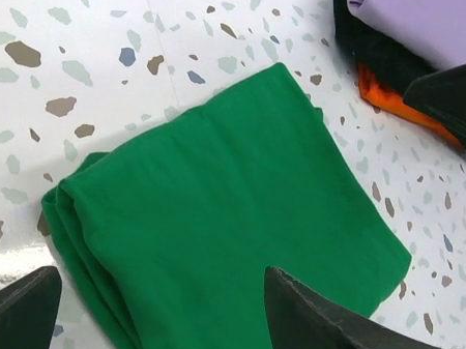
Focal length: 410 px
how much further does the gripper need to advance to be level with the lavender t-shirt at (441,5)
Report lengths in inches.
13.3 inches.
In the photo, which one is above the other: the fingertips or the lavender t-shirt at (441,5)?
The lavender t-shirt at (441,5).
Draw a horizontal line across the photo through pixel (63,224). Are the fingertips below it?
Yes.
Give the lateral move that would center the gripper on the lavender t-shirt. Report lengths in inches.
10.7 inches right.
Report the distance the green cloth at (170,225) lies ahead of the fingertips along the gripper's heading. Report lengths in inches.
3.1 inches.
